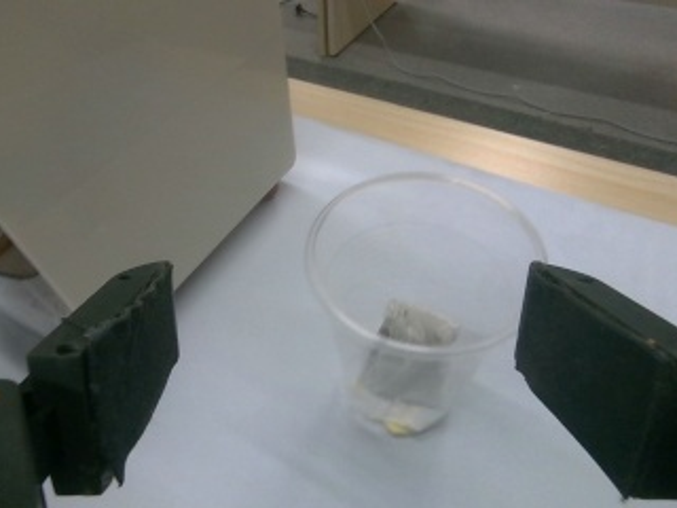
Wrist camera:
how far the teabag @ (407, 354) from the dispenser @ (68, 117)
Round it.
Roughly 5 inches.
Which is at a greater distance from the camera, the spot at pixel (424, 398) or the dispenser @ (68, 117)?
The spot at pixel (424, 398).
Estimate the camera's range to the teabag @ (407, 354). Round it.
Roughly 5 inches.
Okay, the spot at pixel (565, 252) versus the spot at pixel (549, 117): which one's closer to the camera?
The spot at pixel (565, 252).
